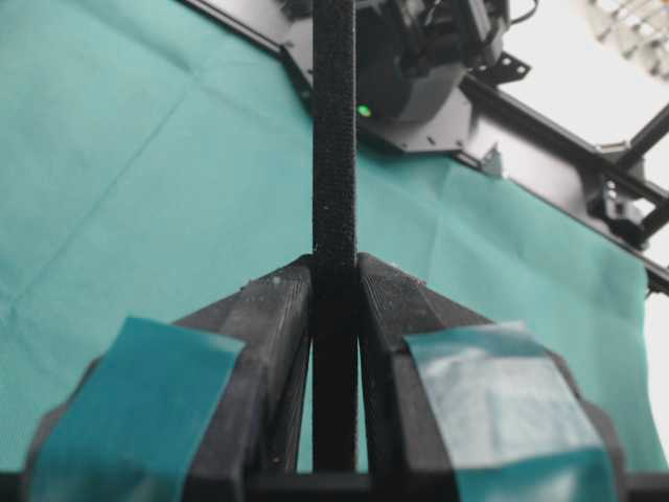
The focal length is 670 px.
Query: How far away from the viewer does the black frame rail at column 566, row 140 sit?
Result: Estimated at 77.2 centimetres.
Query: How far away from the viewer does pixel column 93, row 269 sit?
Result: Estimated at 40.1 centimetres.
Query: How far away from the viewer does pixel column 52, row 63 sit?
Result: Estimated at 49.5 centimetres.
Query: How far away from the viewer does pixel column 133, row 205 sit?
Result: Estimated at 44.6 centimetres.
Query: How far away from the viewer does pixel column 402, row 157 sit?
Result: Estimated at 62.5 centimetres.
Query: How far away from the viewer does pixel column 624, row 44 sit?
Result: Estimated at 307.3 centimetres.
